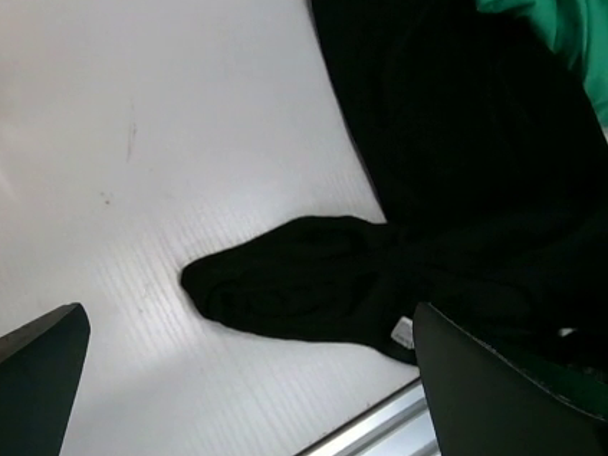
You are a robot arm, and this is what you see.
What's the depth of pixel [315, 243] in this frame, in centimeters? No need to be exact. 38 centimeters.
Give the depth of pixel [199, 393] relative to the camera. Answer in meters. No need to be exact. 0.35 meters.
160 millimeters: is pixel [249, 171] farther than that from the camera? Yes.
